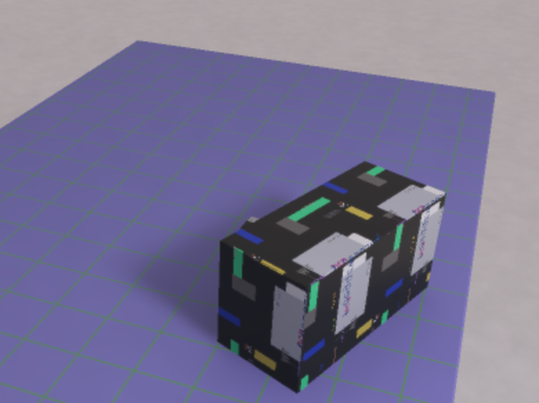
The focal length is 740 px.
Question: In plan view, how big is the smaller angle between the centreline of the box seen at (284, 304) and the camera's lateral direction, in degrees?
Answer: 50°

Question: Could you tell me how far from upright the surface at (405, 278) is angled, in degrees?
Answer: 0°

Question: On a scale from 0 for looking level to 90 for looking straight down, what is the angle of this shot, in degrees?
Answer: 30°

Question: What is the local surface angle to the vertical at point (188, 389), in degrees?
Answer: 90°

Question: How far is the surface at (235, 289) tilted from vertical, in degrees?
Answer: 0°

